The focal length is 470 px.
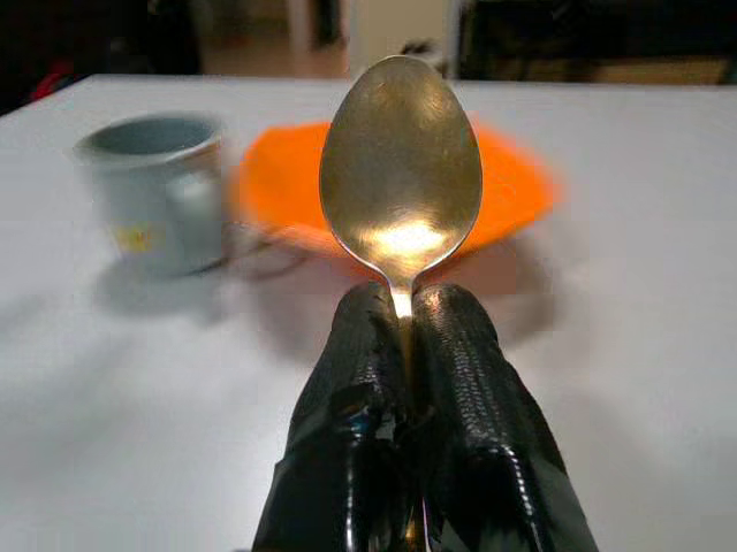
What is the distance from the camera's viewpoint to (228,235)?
0.310 metres

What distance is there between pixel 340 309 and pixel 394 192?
0.045 meters

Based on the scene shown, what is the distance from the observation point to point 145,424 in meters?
0.210

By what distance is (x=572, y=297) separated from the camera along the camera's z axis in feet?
0.901

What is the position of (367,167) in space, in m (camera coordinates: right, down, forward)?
(0.000, -0.027, 0.123)

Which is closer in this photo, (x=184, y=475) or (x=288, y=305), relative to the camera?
(x=184, y=475)

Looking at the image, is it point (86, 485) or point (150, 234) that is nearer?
point (86, 485)

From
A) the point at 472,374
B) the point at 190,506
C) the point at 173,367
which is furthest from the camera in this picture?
the point at 173,367

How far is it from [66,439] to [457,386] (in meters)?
0.209

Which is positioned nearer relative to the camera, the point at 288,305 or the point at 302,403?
the point at 302,403

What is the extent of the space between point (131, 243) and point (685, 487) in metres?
0.289

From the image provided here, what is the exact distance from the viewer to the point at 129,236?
0.856 feet

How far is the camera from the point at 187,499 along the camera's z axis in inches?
7.11

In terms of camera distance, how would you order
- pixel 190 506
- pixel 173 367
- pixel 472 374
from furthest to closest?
1. pixel 173 367
2. pixel 190 506
3. pixel 472 374

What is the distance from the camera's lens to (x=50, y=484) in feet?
0.614

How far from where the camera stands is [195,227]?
0.273 metres

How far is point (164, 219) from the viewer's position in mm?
257

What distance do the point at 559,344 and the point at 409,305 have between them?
0.539ft

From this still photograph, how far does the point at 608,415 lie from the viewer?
8.21 inches

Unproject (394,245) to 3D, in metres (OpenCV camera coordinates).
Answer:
(0.007, -0.006, 0.122)

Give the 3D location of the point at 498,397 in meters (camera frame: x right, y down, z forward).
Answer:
(0.018, 0.017, 0.063)

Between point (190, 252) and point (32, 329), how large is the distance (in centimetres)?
9.5

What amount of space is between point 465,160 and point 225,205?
8.17 inches
